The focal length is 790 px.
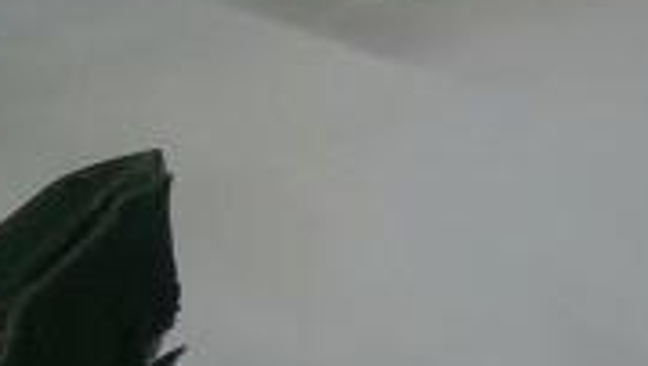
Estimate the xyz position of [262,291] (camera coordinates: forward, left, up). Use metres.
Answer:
(0.209, 0.015, -0.028)

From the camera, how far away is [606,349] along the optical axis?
0.178 meters

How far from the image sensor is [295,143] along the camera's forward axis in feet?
0.838

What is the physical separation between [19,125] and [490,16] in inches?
6.91

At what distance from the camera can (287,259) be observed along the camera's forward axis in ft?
0.709

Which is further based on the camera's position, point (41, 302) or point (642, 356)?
point (642, 356)

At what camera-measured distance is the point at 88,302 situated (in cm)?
7.7

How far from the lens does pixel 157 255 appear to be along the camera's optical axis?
0.090 meters

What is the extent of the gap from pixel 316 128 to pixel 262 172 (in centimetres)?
2.6

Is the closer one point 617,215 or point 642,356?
point 642,356

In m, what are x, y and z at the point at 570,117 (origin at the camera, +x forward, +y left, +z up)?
(0.248, -0.080, 0.021)

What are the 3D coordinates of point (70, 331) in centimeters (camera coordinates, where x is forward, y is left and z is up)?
(7.5, 2.2, -1.3)

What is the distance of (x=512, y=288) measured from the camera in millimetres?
197

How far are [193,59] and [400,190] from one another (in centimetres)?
11.3

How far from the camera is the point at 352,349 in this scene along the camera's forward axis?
191 mm

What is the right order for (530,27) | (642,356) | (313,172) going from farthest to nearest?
(530,27)
(313,172)
(642,356)

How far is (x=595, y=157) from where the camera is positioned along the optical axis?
230 millimetres

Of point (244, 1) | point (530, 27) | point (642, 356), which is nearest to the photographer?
point (642, 356)

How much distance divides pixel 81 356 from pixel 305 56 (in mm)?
230

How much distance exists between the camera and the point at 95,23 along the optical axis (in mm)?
336

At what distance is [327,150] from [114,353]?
0.172 meters

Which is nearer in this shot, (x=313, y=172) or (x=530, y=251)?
(x=530, y=251)

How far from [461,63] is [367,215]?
8.4cm
